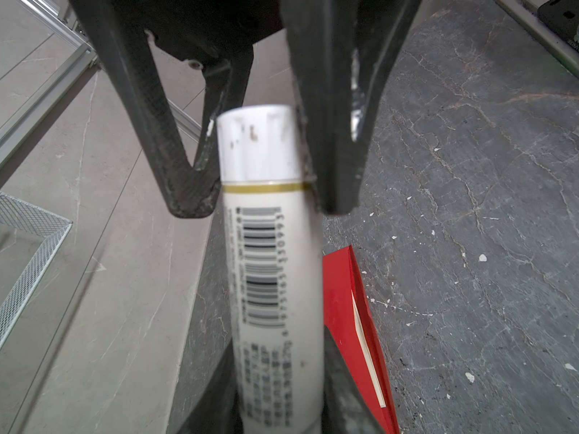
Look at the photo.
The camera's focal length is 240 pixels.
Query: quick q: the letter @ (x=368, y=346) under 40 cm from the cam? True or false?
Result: true
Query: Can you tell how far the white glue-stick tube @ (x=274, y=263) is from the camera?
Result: 5.3 cm from the camera.
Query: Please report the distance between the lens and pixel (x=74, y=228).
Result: Roughly 46.0 cm from the viewpoint.
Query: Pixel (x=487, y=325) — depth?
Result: 25.2 cm.
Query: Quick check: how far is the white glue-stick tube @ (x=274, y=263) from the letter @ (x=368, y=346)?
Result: Close to 30.9 cm.
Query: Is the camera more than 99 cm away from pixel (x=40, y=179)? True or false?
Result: false
